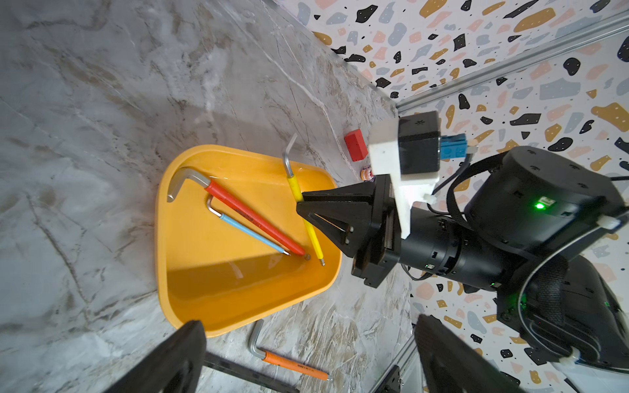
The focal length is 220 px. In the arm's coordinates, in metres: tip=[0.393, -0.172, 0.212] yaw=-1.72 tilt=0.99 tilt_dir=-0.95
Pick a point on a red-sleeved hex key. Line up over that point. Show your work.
Red-sleeved hex key: at (256, 218)
Spot straight below the gripper: (169, 279)
Offset right in the picture ≈ 0.090 m
Offset up in the picture ≈ 0.063 m
Picture right, in the arm's axes = (cos(yaw), sin(yaw)) = (cos(-1.72), sin(-1.72)) = (-0.149, -0.989)
Picture up, in the arm's axes = (-sin(yaw), cos(yaw)) = (0.989, -0.149)
Move = offset right × picture right + offset up × picture up = 0.090 × (-0.149, -0.989) + 0.063 × (0.989, -0.149) = (0.049, -0.098) m
Target = tip + move = (0.393, -0.172) + (0.049, -0.098) = (0.442, -0.270) m
Distance to move = √(0.049² + (-0.098)²) = 0.110 m
Lined up before the move (within 0.02 m)? 0.110 ≥ 0.02, so no
